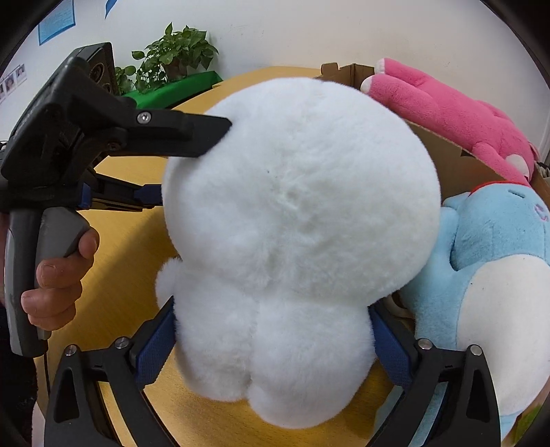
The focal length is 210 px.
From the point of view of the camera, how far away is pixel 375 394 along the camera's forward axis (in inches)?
3.51

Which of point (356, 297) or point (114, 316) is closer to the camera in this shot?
point (356, 297)

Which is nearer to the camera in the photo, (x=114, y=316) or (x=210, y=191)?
(x=210, y=191)

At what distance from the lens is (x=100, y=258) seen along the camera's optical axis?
0.551 ft

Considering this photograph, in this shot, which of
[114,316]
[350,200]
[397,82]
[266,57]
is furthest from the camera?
[266,57]

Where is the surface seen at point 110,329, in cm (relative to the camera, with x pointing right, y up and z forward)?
(-13.3, -7.6, 12.4)

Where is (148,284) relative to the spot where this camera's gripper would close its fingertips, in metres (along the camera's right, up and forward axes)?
(-0.100, -0.001, 0.017)

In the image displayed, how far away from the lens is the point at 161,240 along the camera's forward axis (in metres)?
0.17

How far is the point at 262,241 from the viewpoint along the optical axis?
0.08 m

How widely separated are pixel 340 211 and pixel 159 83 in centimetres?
122.5

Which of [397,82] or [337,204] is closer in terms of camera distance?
[337,204]

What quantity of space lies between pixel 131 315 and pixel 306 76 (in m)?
0.71

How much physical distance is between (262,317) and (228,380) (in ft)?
0.14

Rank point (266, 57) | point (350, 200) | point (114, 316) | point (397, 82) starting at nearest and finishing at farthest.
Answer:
point (350, 200), point (114, 316), point (397, 82), point (266, 57)

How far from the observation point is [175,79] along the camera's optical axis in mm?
794

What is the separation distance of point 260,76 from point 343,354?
758mm

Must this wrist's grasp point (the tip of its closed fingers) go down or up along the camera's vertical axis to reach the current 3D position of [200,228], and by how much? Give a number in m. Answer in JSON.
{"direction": "up", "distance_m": 0.040}

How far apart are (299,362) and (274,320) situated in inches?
0.83

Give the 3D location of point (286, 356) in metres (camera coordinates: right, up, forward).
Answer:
(0.006, -0.049, 0.077)

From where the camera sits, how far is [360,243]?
0.240 ft

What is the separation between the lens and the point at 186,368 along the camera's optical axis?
9.1 centimetres

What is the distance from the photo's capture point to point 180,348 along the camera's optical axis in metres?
0.09

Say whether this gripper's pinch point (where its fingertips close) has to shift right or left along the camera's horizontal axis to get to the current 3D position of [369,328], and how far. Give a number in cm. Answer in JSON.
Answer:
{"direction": "right", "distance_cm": 4.4}

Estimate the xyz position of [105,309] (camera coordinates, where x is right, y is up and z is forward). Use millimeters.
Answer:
(-146, -63, 134)

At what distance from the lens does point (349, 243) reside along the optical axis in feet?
0.24

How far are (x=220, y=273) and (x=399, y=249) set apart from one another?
0.242 ft

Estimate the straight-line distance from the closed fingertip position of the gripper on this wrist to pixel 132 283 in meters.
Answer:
0.12
